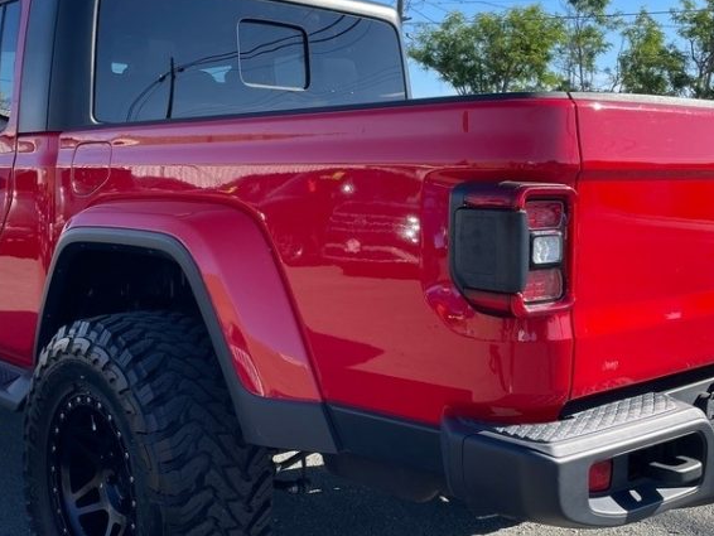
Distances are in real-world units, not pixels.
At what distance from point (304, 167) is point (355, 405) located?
1.95ft

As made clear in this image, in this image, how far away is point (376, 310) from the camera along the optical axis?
2045 mm

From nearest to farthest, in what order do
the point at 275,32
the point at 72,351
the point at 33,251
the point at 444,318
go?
1. the point at 444,318
2. the point at 72,351
3. the point at 33,251
4. the point at 275,32

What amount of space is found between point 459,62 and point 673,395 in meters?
24.9

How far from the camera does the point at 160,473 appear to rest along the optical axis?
2306 millimetres

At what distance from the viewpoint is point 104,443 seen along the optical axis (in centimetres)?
263

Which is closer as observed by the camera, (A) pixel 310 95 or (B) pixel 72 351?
(B) pixel 72 351

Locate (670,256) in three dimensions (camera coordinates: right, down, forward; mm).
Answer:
(764, -29, 2178)

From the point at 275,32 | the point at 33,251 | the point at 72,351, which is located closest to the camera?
the point at 72,351

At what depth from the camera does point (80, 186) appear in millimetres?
2886

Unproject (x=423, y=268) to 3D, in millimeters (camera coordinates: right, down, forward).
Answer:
(145, -1, 1953)

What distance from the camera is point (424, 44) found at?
27134mm

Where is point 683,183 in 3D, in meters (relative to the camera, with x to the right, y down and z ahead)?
(0.80, -0.21, 2.18)

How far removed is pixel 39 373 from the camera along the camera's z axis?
271cm

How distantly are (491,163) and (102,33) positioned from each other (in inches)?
74.3

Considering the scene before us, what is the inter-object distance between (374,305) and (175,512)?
2.58 feet

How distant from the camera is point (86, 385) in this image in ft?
8.35

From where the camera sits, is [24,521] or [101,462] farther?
[24,521]

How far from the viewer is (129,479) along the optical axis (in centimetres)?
249

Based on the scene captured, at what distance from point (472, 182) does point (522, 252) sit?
0.19 m

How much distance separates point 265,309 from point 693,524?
2.20m

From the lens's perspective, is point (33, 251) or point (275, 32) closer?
point (33, 251)

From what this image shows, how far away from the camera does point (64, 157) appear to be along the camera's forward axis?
2.97 m
